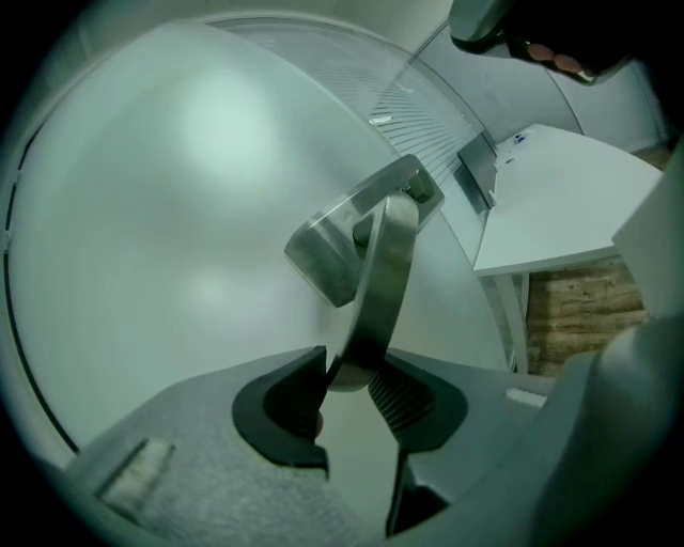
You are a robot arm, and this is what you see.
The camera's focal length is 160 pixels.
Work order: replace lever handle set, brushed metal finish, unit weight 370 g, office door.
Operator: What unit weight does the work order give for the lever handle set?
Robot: The work order gives a unit weight of 370 g.
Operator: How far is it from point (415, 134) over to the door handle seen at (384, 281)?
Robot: It's about 566 mm.
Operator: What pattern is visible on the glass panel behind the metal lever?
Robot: Thin parallel stripes
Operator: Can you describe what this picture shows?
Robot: A gripper with black fingers is closing around a metal door handle on a pale door, with a white table and striped glass in the background.
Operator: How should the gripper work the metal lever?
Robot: Grip the lever firmly and turn it smoothly about its pivot without forcing it.
